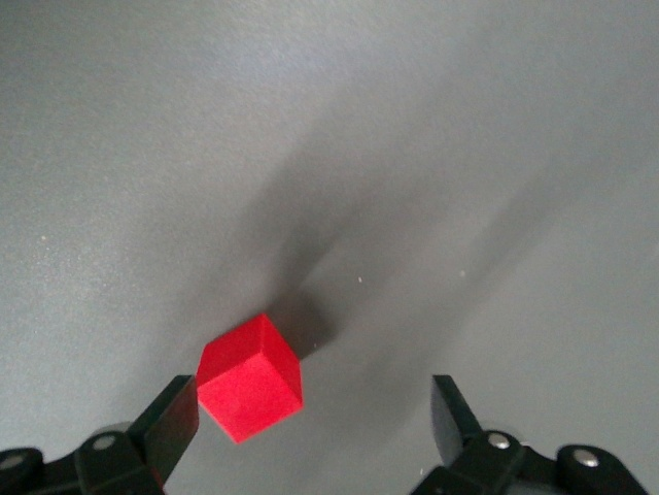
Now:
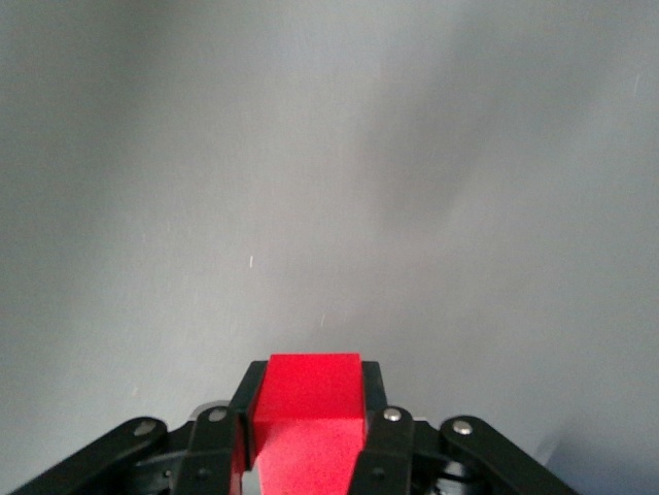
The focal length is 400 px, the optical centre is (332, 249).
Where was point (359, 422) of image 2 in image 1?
moved
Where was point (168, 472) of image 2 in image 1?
on the gripper
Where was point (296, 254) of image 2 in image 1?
out of view
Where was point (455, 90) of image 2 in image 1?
[218, 472]
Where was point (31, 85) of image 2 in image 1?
out of view
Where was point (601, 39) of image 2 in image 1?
[388, 451]
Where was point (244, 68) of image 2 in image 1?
out of view
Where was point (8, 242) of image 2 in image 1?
out of view
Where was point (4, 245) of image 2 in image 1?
out of view
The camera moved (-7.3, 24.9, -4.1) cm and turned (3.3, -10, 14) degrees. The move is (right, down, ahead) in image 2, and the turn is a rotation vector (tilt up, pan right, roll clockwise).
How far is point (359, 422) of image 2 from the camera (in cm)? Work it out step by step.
In image 1: it moved, so can't triangulate
Depth by eye ≈ 12.1 cm
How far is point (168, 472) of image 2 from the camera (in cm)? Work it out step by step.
In image 1: it moves with the camera, so can't triangulate
Depth by eye ≈ 10.5 cm
